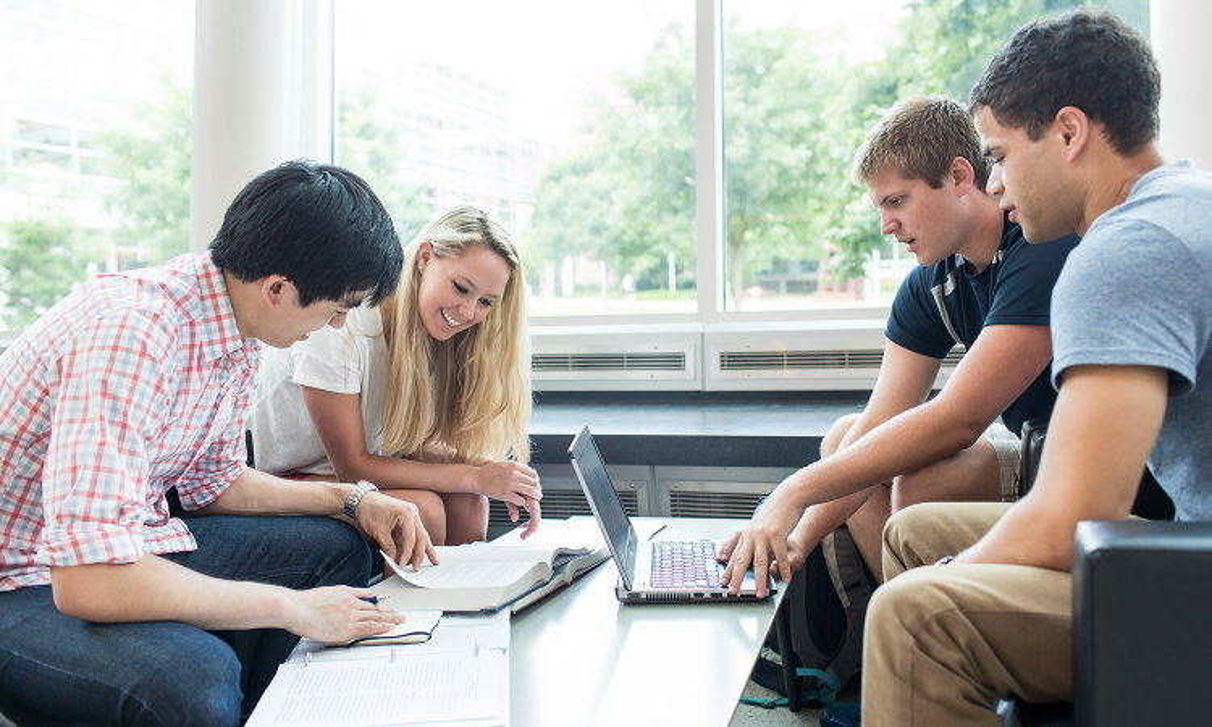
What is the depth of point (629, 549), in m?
1.430
